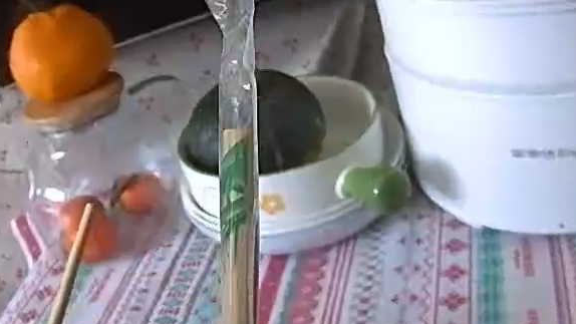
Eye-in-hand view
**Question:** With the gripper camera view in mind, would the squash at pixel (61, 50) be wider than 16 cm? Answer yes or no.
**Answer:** no

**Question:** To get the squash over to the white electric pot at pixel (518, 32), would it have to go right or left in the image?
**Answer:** right

